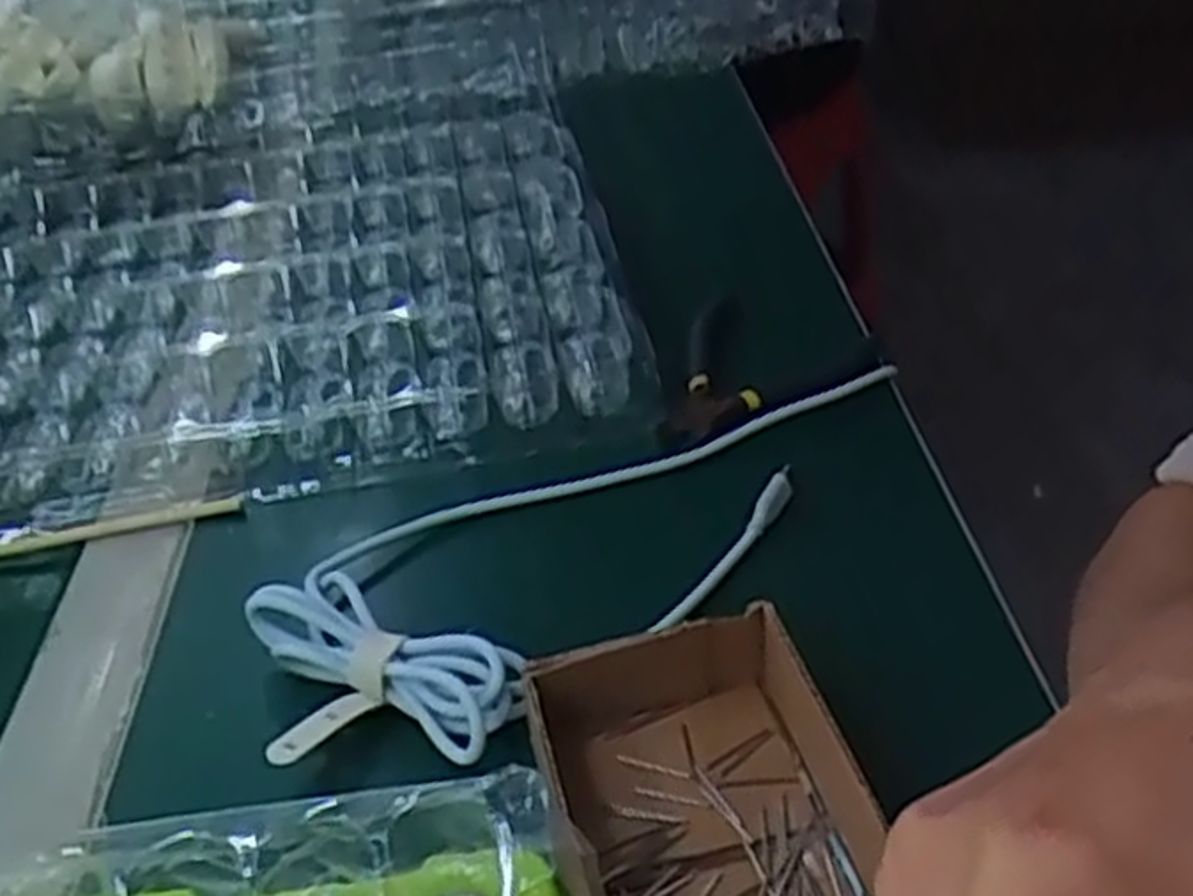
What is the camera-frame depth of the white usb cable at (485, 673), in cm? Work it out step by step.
Edges: (251, 593), (858, 392)
Physical size across the view ~ 23.8 cm
Size in pixels = sqrt((858 - 251)**2 + (593 - 392)**2) = 639 px
Focal length ~ 1190 px
Distance from the camera = focal length * physical size / size in pixels = 1190 * 23.8 / 639 = 44.3 cm
